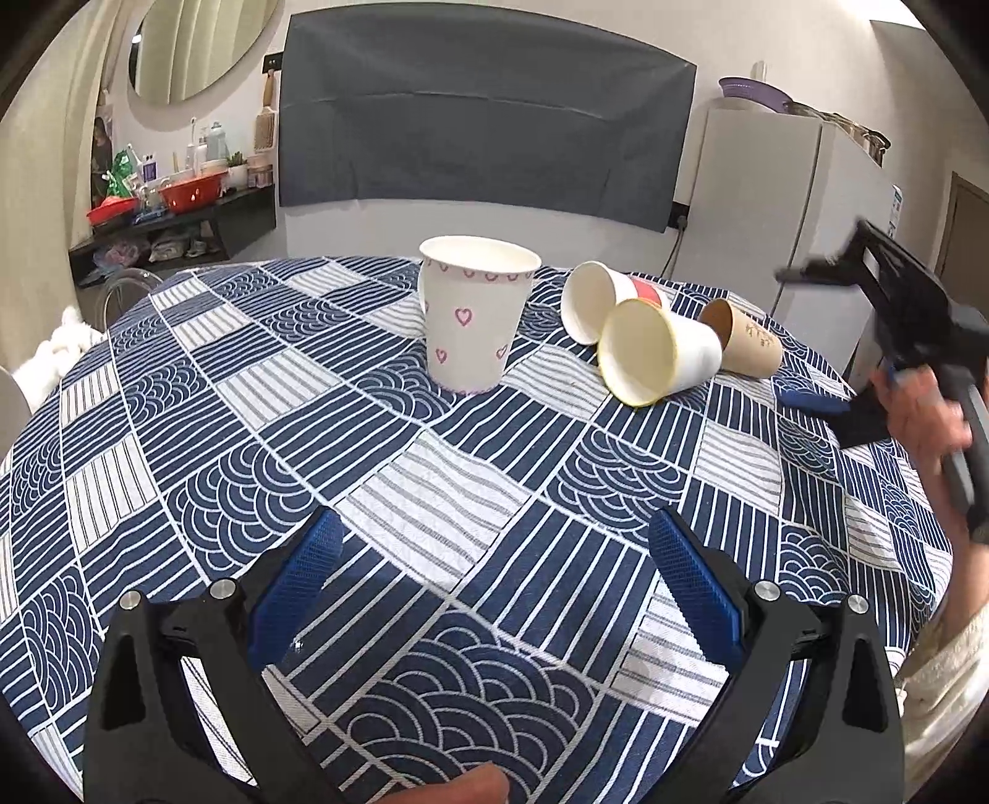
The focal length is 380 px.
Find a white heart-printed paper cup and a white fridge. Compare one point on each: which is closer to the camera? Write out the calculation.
White heart-printed paper cup: pixel (475, 286), depth ≈ 19.9 cm
White fridge: pixel (784, 185), depth ≈ 58.9 cm
Depths: 19.9 < 58.9
Closer: white heart-printed paper cup
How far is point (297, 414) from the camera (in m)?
0.214
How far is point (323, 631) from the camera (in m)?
0.119
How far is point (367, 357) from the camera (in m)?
0.275
